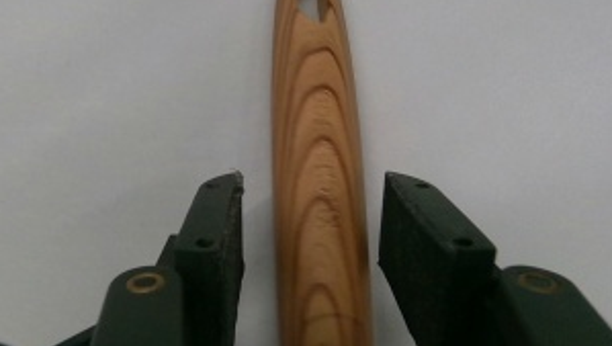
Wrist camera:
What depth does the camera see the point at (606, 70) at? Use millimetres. Maybe 132 mm.
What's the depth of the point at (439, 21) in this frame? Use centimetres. Maybe 13.6 cm.
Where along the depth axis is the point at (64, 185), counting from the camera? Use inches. 4.7 in from the camera.
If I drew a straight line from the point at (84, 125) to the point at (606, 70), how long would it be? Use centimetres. I'd say 14.9 cm.
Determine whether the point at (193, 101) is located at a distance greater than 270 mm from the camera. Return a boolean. false
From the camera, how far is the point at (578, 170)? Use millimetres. Roughly 124 mm.
